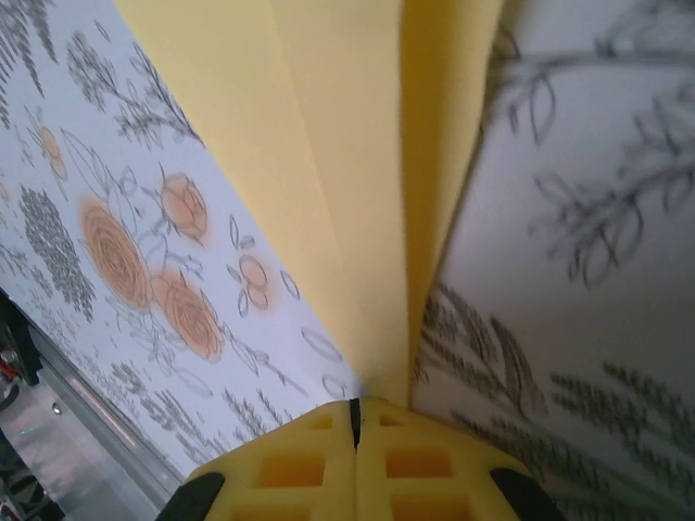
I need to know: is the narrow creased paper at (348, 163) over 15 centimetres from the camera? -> no
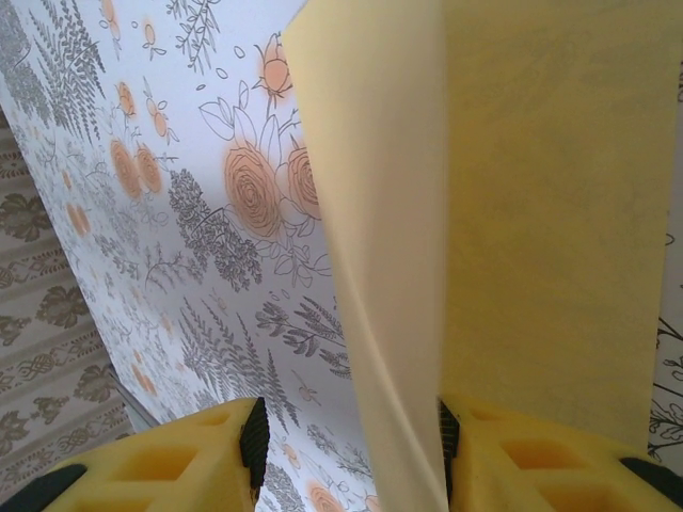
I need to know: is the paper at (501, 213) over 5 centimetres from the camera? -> yes
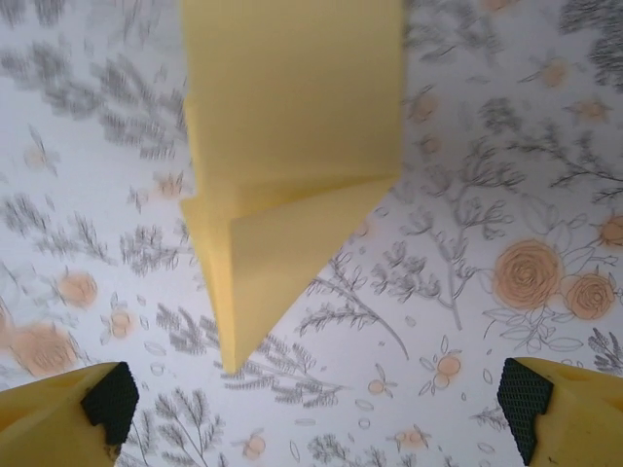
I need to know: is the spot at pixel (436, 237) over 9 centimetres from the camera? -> yes
